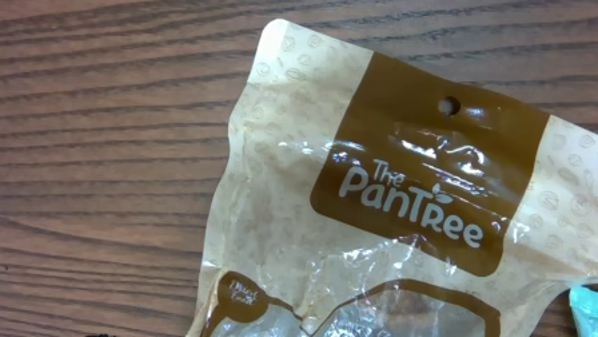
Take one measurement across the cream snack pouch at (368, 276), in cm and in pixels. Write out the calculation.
Physical size ≈ 13.8 cm
Edge pixels: (207, 229), (534, 325)
Apparent size = √((534 − 207)² + (325 − 229)²) = 341 px
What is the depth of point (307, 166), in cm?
15.9
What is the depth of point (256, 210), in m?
0.17
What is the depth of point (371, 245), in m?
0.15
